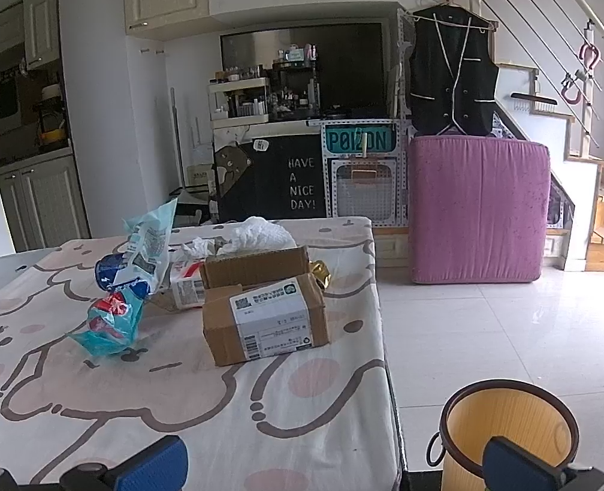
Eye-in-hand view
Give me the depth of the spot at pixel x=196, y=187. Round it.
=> 2.9 metres from the camera.
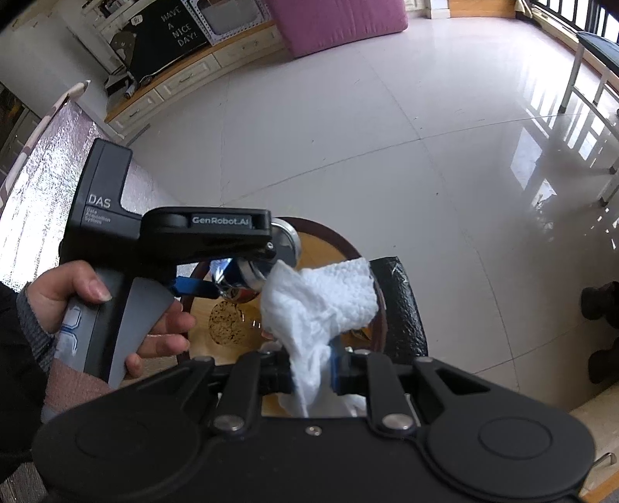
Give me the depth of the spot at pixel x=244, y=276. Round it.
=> 0.2 metres from the camera.
